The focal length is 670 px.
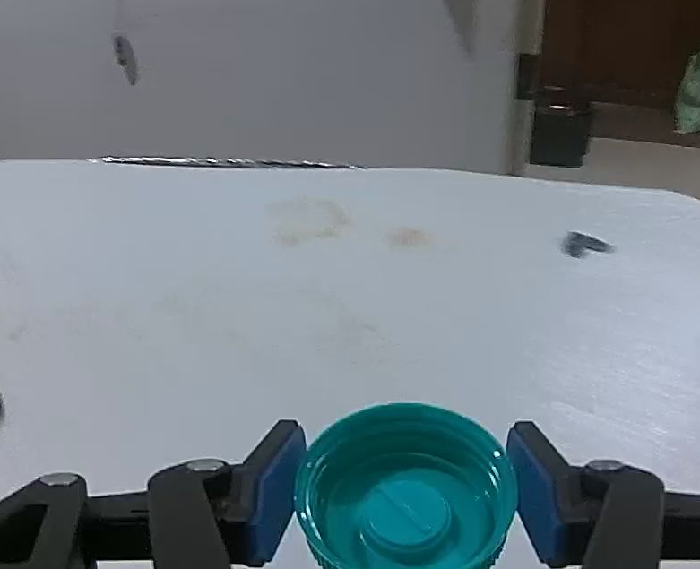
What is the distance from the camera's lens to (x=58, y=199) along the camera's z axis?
418 mm

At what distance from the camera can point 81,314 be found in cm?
31.0

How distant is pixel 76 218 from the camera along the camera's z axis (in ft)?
1.298

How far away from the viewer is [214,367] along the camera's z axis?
0.903 ft

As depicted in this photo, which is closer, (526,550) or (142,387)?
(526,550)

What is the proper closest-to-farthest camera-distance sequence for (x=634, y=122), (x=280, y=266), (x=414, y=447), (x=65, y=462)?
(x=414, y=447)
(x=65, y=462)
(x=280, y=266)
(x=634, y=122)

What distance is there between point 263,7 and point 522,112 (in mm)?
405

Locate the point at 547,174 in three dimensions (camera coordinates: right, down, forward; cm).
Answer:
(68.8, -38.8, 225.9)

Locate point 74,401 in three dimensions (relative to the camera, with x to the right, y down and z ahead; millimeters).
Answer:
(-114, 48, 258)

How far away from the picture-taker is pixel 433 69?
2.935ft

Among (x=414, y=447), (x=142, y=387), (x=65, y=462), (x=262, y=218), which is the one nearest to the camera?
(x=414, y=447)

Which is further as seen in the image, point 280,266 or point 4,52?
point 4,52

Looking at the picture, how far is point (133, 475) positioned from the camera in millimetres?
225

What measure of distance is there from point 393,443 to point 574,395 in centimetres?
13.2

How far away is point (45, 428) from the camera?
24.5 cm

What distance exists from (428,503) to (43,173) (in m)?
0.422

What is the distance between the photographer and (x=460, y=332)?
0.950 ft

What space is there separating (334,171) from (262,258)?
0.367 feet

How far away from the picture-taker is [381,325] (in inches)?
11.68

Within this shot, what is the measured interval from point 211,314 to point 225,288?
0.069ft

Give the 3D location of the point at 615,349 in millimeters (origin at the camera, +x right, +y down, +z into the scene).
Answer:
(115, 29, 276)

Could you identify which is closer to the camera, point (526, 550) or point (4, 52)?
point (526, 550)

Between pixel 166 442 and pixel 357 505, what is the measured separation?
12.2 centimetres
